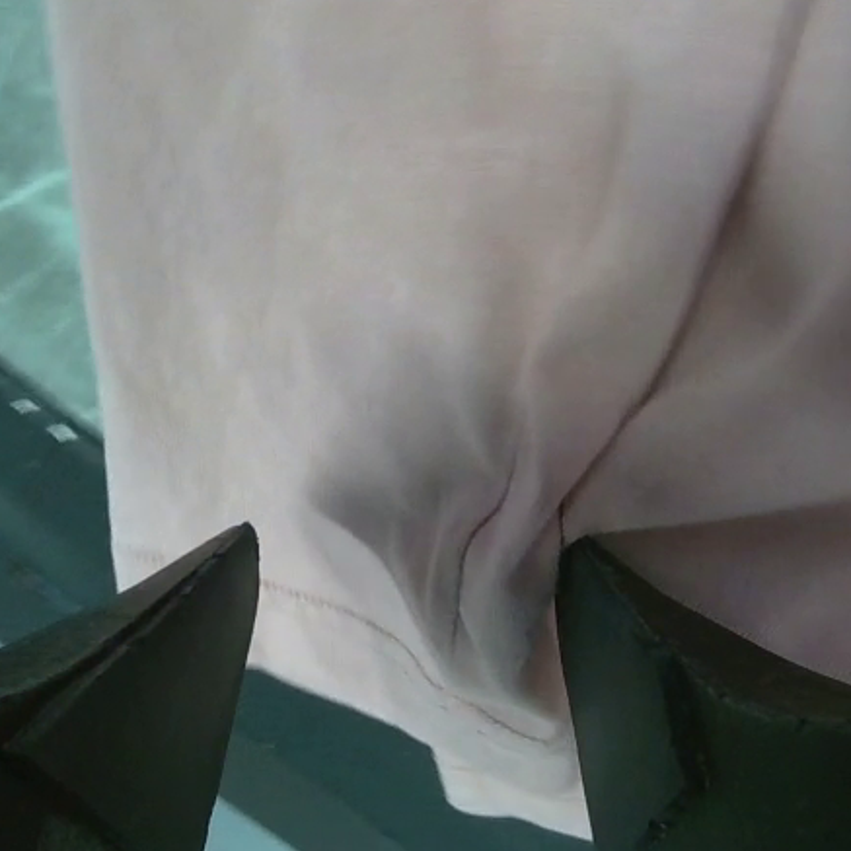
Along the gripper's pointing direction, how far is the fingertip plane from the cloth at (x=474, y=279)? In cm, please. Tell me briefly.
Answer: About 2.5 centimetres along the axis.
You're trying to reach the cloth. Move left or right? Answer in a sentence.
Answer: Pretty sure it's right.
